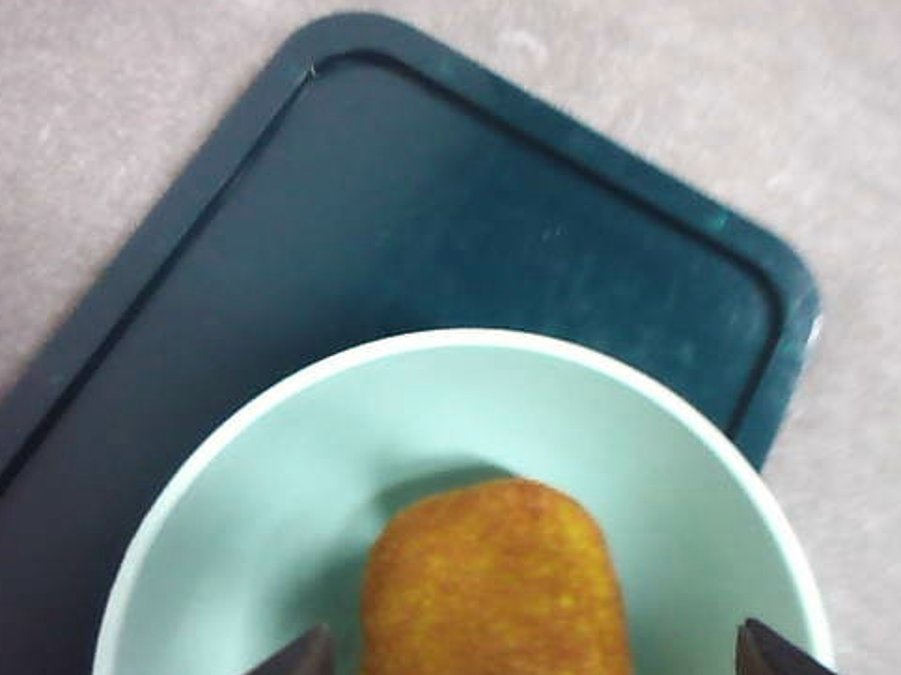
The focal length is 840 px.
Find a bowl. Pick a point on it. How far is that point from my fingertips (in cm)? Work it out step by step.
Where the fingertips would meet: at (544, 648), depth ≈ 12.3 cm
Bowl: at (249, 551), depth ≈ 17.6 cm
Forward = object depth − fingertip depth = 17.6 − 12.3 = 5.3 cm
Right of the fingertips ≈ -6.1 cm
Down from the fingertips ≈ -0.8 cm
Total distance = √(forward² + right² + down²) = √(5.3² + (-6.1)² + (-0.8)²) = 8.1 cm
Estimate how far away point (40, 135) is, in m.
0.216
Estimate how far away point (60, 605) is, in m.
0.185
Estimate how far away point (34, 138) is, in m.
0.215
